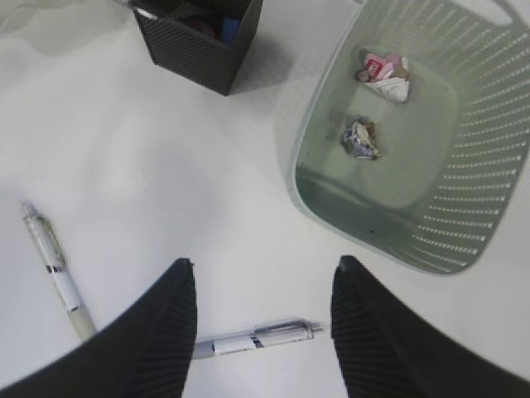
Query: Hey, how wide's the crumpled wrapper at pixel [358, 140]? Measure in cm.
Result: 2.9 centimetres
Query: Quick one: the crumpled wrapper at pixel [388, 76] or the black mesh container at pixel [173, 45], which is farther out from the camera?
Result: the crumpled wrapper
